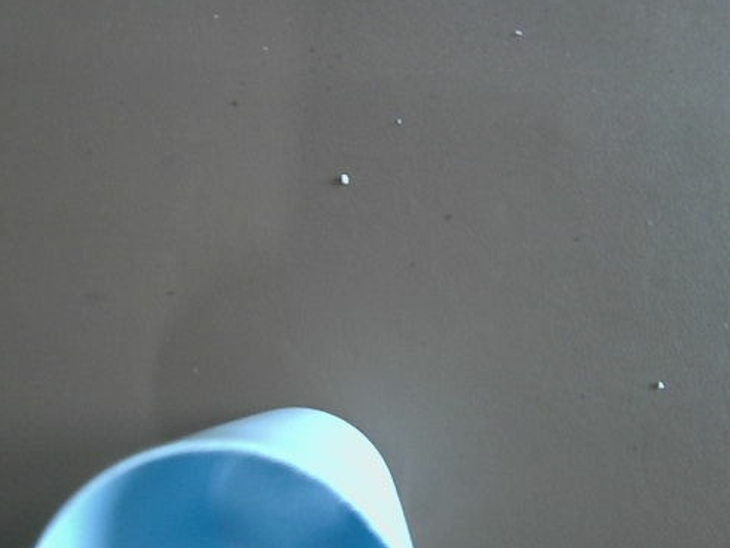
### For this image, determine the depth of point (663,89). Measure in m. A rough figure will do. Digits only.
0.20

### Compute the depth of point (15,490) in camera coordinates. Measure in m. A rough figure will do. Digits only.
0.21

### If I drew a straight line from point (250,161) to point (663,89), how long would it be? Measure in m. A rough figure will do. Digits only.
0.12

### Using depth, how far is point (258,85) from point (15,490)? Measure in m. A rough figure will do. Digits only.
0.15

### How far back from the lens is point (258,85)? Measure in m. A rough figure will do. Digits only.
0.21

### Under 0.4m from the camera, point (520,80)?
Yep

### Find the depth of point (250,161). Measure in m. A rough figure will do. Digits only.
0.21

